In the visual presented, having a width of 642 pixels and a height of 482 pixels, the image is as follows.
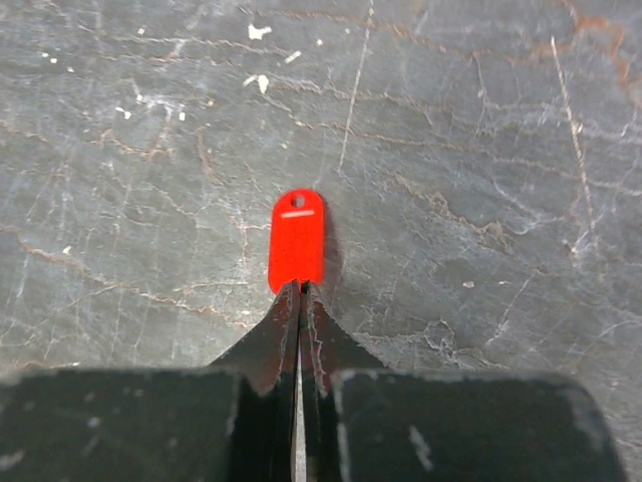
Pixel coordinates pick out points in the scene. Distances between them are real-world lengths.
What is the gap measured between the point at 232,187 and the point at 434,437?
17.3cm

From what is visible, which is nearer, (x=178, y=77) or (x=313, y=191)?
(x=313, y=191)

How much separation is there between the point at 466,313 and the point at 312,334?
8.8cm

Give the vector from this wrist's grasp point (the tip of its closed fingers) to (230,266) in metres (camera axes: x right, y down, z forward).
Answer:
(-0.033, -0.006, 0.040)

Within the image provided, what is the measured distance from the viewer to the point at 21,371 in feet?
0.70

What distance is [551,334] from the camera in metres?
0.16

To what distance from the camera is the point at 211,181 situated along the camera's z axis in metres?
0.20

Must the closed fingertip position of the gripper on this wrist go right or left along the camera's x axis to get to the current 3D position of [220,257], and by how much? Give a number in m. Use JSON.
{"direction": "left", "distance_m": 0.037}

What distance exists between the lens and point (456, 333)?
0.537ft

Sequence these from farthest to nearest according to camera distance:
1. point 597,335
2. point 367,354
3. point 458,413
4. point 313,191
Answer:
point 313,191 > point 597,335 > point 367,354 > point 458,413

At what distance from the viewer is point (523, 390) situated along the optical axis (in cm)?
3.3

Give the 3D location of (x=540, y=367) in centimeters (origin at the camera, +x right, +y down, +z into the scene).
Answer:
(7.8, 4.5, 15.6)

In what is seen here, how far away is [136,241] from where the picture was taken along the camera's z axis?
20.2 cm

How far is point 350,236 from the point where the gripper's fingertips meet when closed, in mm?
39

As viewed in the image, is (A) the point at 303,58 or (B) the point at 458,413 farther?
(A) the point at 303,58

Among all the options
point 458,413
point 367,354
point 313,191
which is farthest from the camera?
point 313,191

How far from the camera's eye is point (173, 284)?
0.640 ft

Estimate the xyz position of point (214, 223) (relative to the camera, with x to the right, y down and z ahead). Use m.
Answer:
(-0.048, -0.008, 0.193)

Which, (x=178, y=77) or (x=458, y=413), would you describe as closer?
(x=458, y=413)

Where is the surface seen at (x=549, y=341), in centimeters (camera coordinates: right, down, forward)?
(8.1, 3.6, 15.6)

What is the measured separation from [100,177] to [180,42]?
0.08 m

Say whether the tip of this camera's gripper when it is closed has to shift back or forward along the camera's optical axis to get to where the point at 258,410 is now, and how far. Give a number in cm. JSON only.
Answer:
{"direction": "back", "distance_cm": 10.7}

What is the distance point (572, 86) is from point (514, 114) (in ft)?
0.07

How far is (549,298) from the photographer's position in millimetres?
157

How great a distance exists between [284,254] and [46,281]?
13.5 cm

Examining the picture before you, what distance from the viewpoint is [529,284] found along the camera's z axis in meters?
0.16

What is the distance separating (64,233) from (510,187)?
20.7cm
